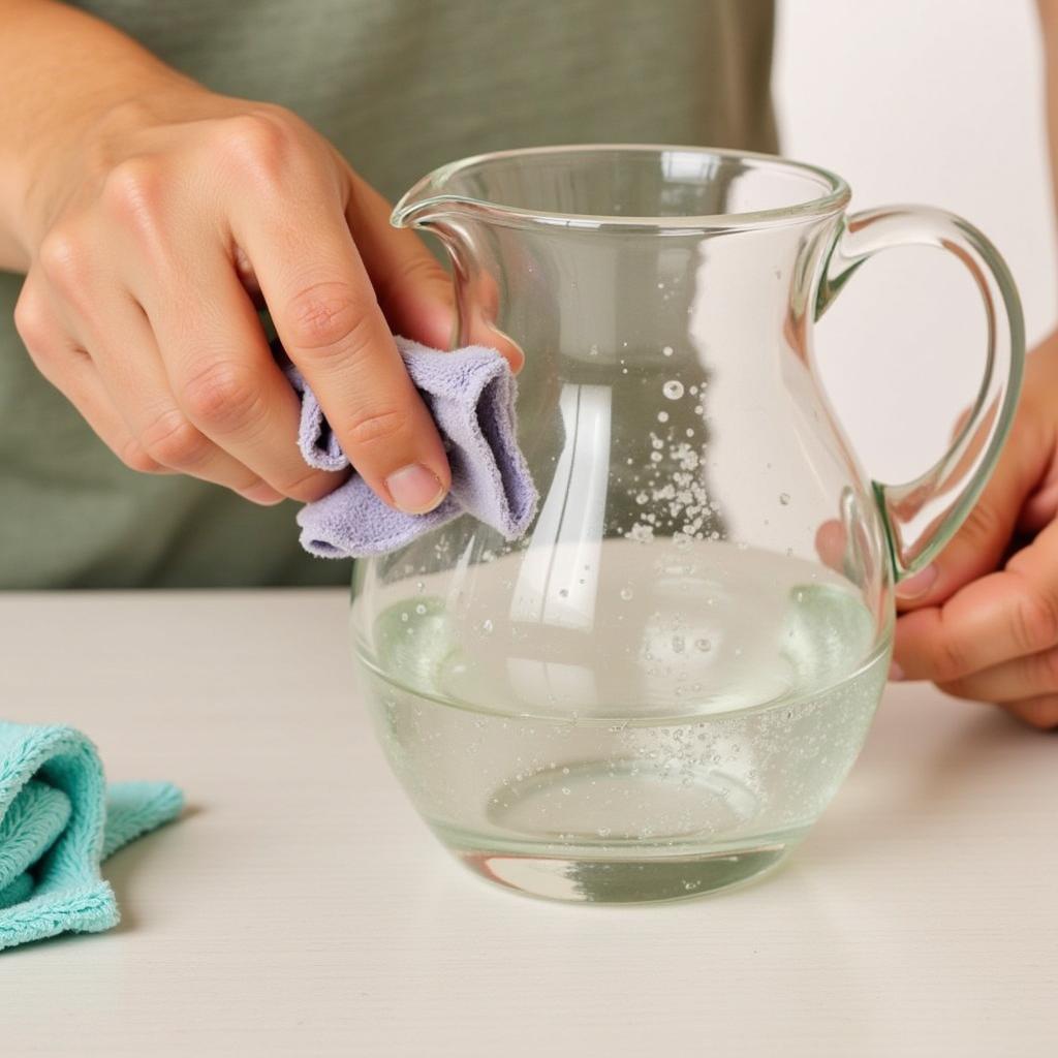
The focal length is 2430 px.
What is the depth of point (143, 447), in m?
0.692
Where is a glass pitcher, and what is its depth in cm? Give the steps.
Location: (659, 522)
Endpoints: (585, 897), (734, 157)
Span in pixels = sqrt((734 - 585)^2 + (897 - 157)^2) = 755 px
True span: about 20.3 cm
Distance from the camera = focal length * true span / span in pixels = 2430 * 20.3 / 755 = 65.3 cm
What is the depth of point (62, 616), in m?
0.909
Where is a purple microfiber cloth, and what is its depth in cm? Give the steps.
Location: (467, 443)
Endpoints: (302, 530), (514, 407)
Span in pixels = sqrt((514 - 302)^2 + (530 - 407)^2) = 245 px
True span: about 6.4 cm
Distance from the camera = focal length * true span / span in pixels = 2430 * 6.4 / 245 = 63.5 cm
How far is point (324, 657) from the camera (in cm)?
86.4
